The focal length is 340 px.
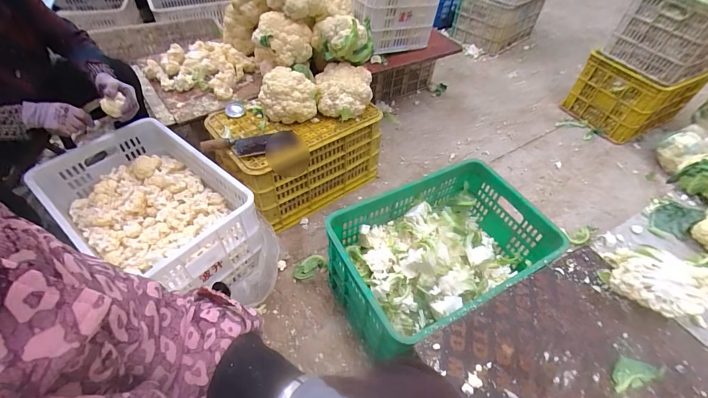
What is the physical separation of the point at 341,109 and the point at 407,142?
0.51m

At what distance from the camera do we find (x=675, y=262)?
0.68 metres

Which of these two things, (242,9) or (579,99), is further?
(579,99)

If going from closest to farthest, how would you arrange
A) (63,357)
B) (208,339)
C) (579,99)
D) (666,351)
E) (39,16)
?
(63,357) < (208,339) < (666,351) < (39,16) < (579,99)

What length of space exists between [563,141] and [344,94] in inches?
46.28

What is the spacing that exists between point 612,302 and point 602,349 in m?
0.12

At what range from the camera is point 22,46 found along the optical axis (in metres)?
0.94

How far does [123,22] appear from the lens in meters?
1.71

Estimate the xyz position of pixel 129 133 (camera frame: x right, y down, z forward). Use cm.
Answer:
(-68.8, -20.1, 103.0)

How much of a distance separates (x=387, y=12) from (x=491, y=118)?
728mm

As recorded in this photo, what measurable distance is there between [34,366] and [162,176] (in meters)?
0.99

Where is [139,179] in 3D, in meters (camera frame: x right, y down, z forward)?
(-0.657, -0.060, 1.030)

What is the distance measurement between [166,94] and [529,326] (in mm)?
1299

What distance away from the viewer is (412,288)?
2.879ft

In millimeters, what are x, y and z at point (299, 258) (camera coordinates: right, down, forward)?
(-175, 191, 1086)

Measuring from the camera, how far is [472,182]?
1046mm

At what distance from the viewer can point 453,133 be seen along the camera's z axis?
1.58 metres

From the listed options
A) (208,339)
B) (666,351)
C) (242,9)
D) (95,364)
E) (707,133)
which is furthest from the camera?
(707,133)

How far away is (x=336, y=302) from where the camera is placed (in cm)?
98.5

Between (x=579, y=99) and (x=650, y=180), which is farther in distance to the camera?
(x=579, y=99)

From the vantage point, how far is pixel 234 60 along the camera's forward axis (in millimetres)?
1249

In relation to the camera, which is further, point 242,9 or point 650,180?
point 650,180

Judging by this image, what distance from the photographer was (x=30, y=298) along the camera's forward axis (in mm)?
157
